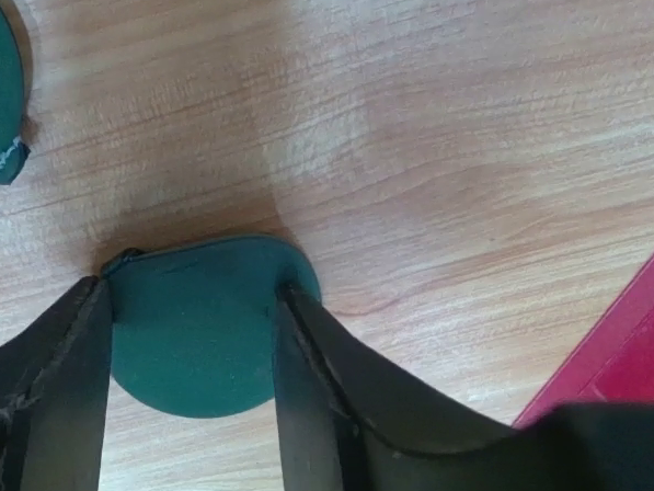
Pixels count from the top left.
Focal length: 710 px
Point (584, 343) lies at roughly 7.3 in from the camera.
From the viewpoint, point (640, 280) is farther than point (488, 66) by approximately 1.6 in.
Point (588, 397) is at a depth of 7.8 in.
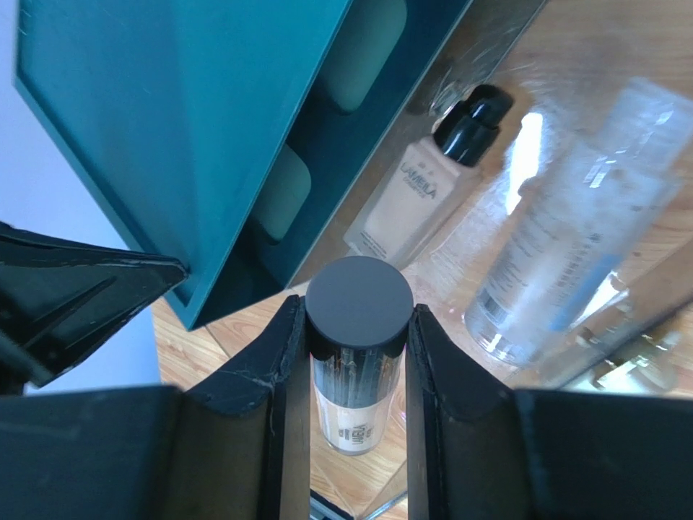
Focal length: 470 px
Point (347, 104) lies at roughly 10.3 in from the camera.
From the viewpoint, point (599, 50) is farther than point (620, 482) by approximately 8.5 in.
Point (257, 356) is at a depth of 3.9 in.
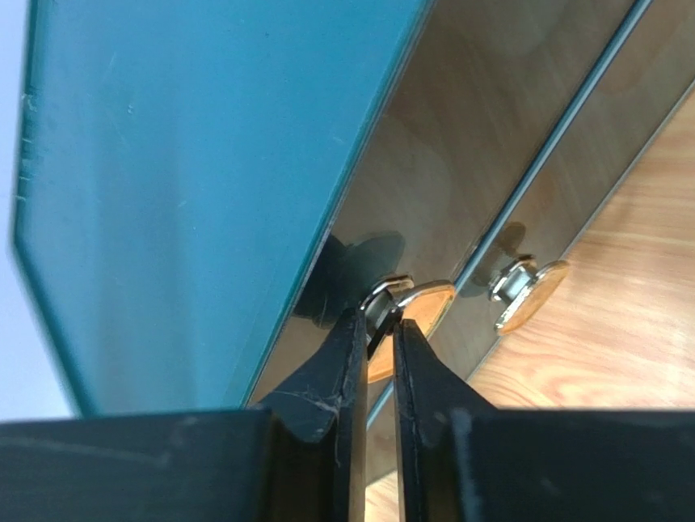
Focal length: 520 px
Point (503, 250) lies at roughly 6.9 in from the camera.
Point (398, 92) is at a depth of 4.0 in.
